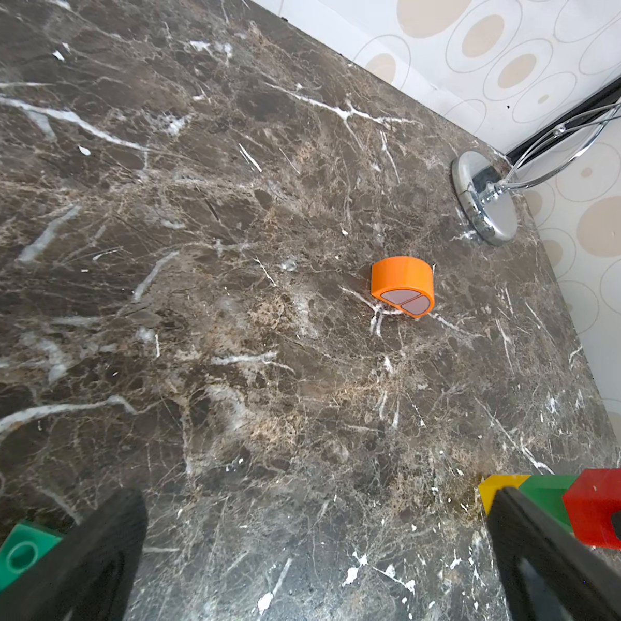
The orange dome appears at a camera distance of 12.1 inches.
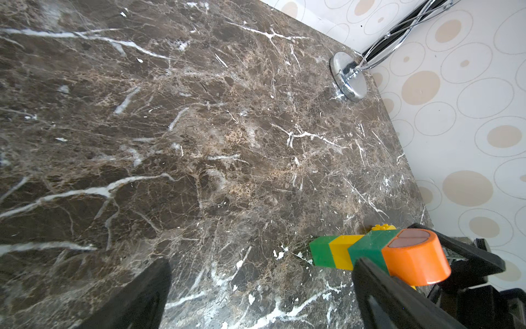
The orange dome seen at <416, 258> appears at a camera distance of 6.7 inches.
